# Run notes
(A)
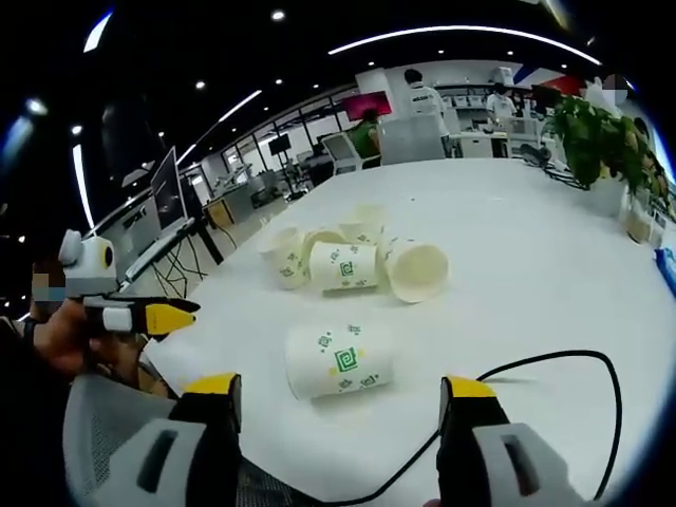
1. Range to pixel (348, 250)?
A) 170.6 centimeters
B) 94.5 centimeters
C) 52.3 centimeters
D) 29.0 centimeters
D
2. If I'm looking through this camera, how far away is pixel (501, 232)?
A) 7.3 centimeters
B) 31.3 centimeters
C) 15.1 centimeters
B
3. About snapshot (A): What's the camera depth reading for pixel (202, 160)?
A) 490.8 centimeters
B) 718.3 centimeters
A
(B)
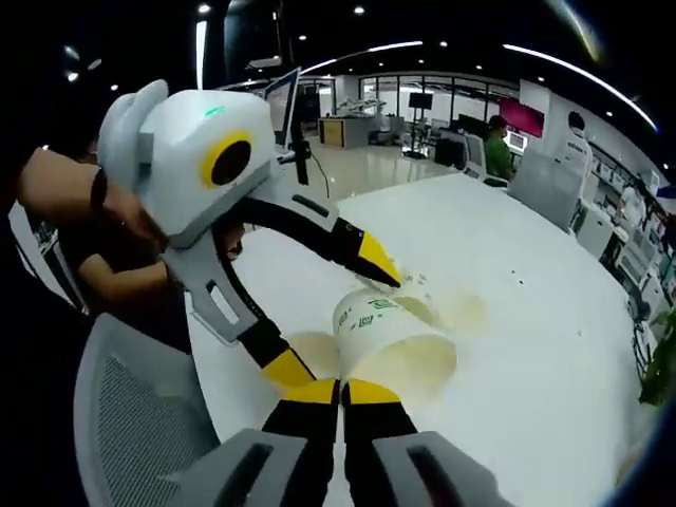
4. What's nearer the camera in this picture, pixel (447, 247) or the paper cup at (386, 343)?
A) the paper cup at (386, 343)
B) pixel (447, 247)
A
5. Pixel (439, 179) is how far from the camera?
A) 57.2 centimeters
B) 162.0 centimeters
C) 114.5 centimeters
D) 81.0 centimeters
D
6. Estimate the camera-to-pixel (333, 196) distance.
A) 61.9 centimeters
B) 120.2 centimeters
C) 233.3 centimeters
C
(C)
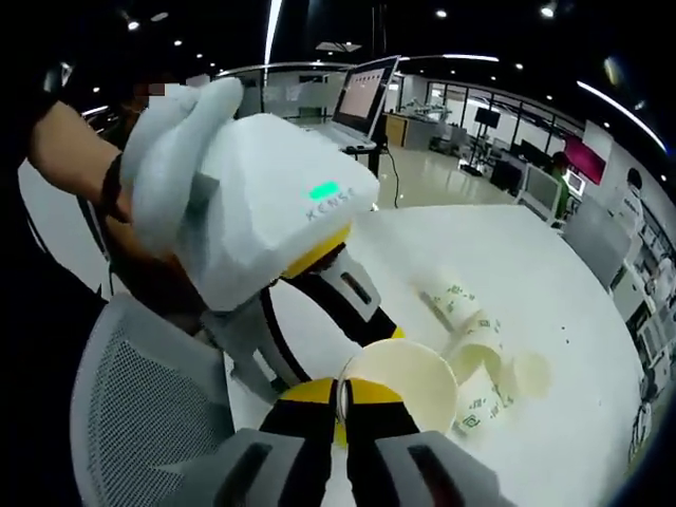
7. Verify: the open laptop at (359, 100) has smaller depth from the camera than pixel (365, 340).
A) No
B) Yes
A
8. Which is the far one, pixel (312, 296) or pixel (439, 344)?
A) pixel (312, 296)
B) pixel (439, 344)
B
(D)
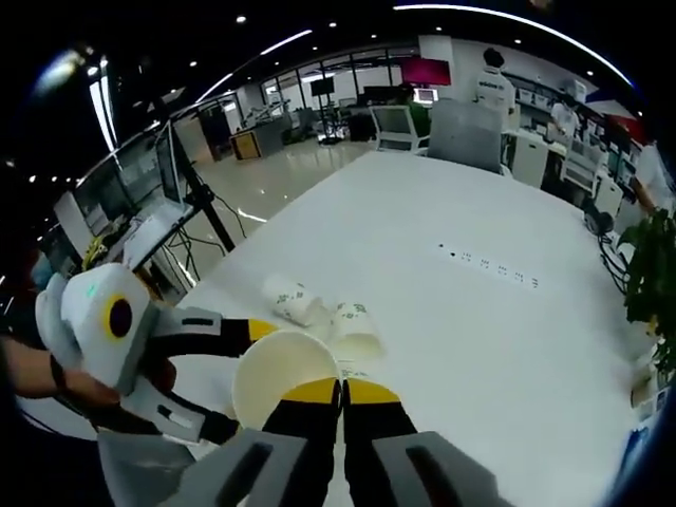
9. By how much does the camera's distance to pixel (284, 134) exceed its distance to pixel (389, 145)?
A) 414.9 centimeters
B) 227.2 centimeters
B
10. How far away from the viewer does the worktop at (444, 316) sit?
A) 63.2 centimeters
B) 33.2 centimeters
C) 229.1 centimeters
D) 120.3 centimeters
B
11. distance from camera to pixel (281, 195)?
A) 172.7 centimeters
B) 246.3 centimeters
B
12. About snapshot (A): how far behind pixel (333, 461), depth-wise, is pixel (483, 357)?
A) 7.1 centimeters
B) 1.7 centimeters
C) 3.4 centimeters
C
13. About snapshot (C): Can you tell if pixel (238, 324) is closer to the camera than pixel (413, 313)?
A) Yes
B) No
A
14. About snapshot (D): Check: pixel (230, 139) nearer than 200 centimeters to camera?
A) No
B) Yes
A
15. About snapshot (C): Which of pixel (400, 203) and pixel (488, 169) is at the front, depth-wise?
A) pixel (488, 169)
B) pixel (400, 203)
B
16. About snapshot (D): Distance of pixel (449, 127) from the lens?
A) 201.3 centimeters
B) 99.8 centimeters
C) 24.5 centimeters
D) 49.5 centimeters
B
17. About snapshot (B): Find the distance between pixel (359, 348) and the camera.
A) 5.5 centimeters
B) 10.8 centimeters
B
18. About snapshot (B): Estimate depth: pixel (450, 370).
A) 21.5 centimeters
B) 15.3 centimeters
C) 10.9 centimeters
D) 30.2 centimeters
C
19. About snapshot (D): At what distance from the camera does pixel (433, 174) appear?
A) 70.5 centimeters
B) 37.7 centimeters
A
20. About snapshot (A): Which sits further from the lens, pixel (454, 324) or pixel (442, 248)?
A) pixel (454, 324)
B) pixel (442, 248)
B
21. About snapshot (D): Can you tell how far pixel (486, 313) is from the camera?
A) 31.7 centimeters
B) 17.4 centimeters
A
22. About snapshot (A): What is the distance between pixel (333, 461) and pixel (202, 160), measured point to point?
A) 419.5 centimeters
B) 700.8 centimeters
B
